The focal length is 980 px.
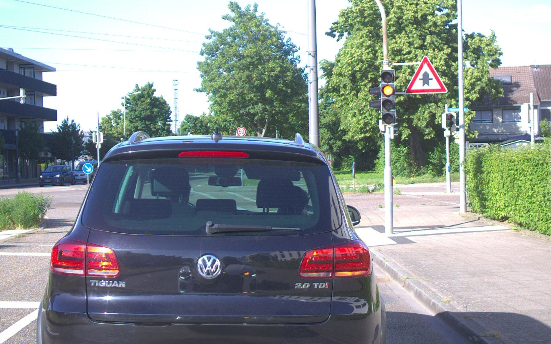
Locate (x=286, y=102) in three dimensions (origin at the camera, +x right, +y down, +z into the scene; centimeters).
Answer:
(86, -452, 6758)

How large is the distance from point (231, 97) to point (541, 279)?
56.9 meters

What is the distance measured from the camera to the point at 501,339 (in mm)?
7886

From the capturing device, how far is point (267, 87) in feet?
221

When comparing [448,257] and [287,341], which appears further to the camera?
[448,257]

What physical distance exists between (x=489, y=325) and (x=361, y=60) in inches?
1602

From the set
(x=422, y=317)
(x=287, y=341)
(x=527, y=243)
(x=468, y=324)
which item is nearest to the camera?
(x=287, y=341)

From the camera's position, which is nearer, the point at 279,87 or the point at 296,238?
the point at 296,238

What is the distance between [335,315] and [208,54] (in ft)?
214

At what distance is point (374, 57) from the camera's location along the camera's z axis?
4850 cm

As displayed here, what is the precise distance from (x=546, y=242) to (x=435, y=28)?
1428 inches

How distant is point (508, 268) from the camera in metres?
12.8

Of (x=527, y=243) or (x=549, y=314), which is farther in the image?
(x=527, y=243)

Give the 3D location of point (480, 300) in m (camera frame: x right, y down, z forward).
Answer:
(2.12, 1.35, 10.07)

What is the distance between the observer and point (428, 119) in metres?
49.2

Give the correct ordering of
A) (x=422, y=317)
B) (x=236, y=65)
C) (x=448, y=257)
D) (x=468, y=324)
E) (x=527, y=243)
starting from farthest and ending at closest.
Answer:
(x=236, y=65)
(x=527, y=243)
(x=448, y=257)
(x=422, y=317)
(x=468, y=324)

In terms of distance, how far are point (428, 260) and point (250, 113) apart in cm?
5495

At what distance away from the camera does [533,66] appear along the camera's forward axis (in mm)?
76662

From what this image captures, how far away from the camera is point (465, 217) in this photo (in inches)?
896

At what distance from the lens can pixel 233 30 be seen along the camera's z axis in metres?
68.8

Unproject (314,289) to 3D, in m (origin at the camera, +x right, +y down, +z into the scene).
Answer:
(0.19, 0.57, 4.66)

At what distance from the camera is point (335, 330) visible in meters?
4.74

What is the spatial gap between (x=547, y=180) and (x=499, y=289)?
6806 mm
